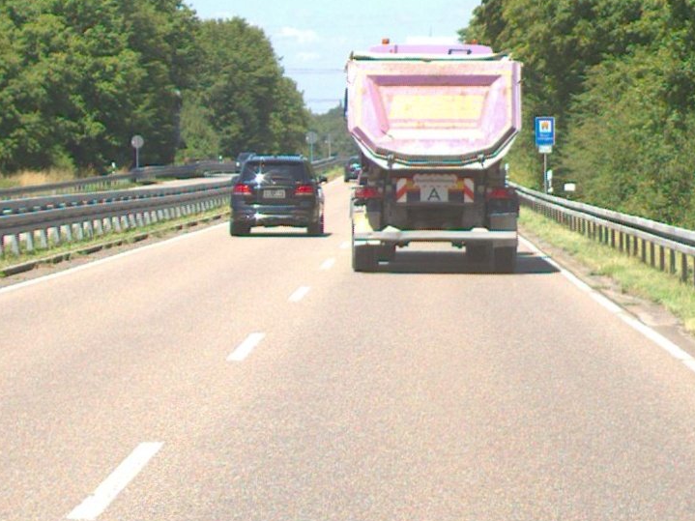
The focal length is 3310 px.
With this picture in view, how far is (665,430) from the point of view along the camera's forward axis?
19484 mm

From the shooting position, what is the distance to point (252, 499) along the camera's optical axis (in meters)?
15.5

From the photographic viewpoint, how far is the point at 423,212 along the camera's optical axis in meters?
47.5

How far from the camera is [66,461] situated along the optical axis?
17.4 m

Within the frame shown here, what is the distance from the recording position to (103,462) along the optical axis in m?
17.4

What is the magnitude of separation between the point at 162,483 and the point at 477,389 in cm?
695

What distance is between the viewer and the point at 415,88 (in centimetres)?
4691

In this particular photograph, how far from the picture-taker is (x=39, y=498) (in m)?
15.5

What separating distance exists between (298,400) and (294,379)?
222 cm

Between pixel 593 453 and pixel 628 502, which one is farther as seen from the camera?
pixel 593 453

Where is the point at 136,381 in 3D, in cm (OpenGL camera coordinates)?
(-150, -86, -2372)

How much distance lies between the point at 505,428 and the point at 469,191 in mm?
28144

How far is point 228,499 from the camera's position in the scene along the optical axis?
50.6 ft

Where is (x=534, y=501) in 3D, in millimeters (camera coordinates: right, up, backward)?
(861, -1105, -15288)

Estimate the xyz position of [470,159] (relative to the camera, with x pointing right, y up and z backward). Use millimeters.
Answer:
(1724, 1416, -46621)

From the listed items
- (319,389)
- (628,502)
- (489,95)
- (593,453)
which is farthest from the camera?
(489,95)

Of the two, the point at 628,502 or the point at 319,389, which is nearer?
the point at 628,502

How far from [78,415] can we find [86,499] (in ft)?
16.3

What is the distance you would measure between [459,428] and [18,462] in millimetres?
3210

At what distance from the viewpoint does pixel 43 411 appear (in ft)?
67.6

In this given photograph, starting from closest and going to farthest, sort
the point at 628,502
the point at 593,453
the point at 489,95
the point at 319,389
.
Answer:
the point at 628,502
the point at 593,453
the point at 319,389
the point at 489,95

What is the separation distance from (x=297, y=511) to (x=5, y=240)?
35.4m
